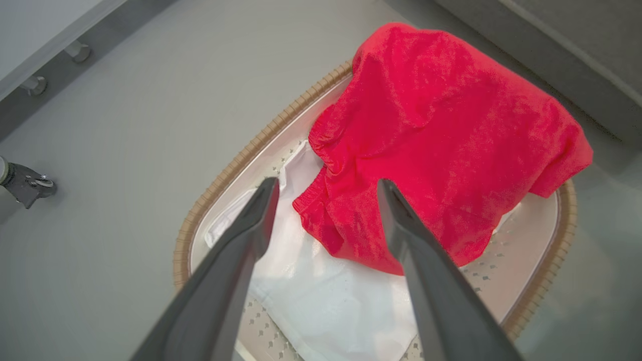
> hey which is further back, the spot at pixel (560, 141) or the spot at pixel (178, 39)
The spot at pixel (178, 39)
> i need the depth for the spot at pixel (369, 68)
20.7 cm
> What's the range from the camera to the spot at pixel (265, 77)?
40.0 cm
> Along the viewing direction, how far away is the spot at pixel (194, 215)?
21.2 cm
